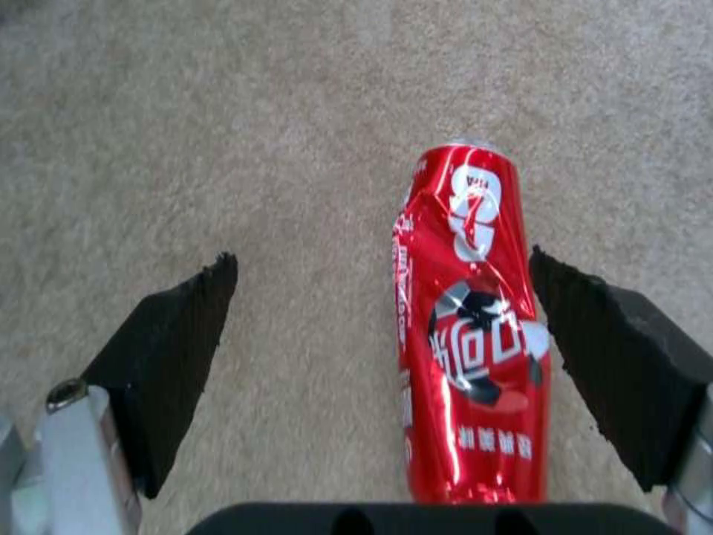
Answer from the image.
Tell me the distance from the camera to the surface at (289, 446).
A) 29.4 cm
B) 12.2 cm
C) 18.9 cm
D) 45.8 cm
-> C)
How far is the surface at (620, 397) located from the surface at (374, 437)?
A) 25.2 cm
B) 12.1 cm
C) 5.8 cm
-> B)
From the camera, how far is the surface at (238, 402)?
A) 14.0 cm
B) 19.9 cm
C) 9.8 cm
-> B)
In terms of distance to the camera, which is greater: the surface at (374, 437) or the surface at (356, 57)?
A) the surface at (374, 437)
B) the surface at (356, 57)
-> B)
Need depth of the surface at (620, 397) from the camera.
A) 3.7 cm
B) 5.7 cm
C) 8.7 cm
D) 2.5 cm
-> C)
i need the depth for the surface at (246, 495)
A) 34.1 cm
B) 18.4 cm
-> B)
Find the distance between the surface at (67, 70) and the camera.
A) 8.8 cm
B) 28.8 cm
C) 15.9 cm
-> B)
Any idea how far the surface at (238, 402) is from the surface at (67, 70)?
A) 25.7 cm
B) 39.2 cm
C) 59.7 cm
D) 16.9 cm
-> A)
